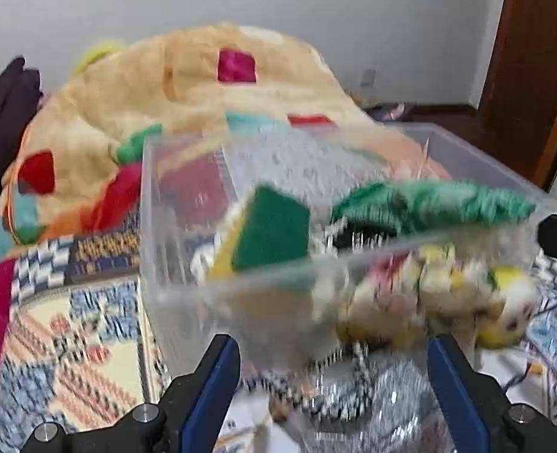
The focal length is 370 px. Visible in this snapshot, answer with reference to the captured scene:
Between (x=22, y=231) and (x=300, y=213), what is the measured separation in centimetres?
50.8

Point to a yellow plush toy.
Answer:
[506, 305]

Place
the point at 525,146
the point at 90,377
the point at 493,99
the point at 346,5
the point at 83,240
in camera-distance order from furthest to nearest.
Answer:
the point at 493,99 → the point at 525,146 → the point at 346,5 → the point at 83,240 → the point at 90,377

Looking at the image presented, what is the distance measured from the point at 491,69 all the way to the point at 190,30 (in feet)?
6.36

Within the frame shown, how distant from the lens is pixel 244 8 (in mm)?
1364

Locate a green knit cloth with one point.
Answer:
(430, 203)

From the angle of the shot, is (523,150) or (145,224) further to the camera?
(523,150)

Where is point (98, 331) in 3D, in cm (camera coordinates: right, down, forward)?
(-11.2, 6.1, 19.8)

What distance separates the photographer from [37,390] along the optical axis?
0.519 ft

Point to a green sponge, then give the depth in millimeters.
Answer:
(271, 227), 170 millimeters

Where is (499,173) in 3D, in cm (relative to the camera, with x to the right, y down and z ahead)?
(16.8, -4.4, 24.2)

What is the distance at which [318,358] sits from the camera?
18.4 centimetres

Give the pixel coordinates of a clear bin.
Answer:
(192,197)

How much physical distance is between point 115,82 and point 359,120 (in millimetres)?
505

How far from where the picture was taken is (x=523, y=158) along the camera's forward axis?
1.74 m

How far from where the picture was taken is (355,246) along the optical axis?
0.20 m

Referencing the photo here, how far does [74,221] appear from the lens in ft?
1.51

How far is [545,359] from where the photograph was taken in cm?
17.4

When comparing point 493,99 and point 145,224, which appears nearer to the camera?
point 145,224

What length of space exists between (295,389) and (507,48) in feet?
7.61

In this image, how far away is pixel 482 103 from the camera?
1990 millimetres
